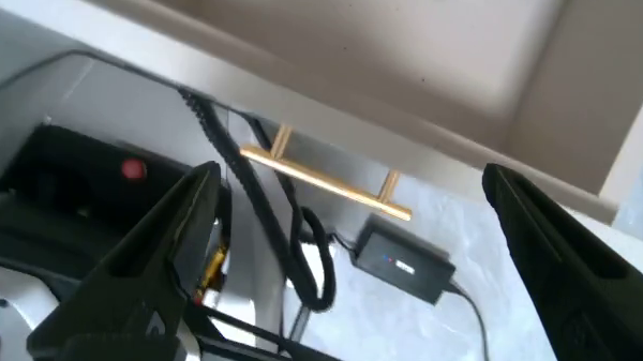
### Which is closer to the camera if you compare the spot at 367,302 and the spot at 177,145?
It looks like the spot at 177,145 is nearer.

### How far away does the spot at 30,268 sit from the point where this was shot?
I'd estimate 29.7 cm.

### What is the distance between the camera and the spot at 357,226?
Its depth is about 77.8 cm.

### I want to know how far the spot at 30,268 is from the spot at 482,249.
Estimated: 79.3 cm.

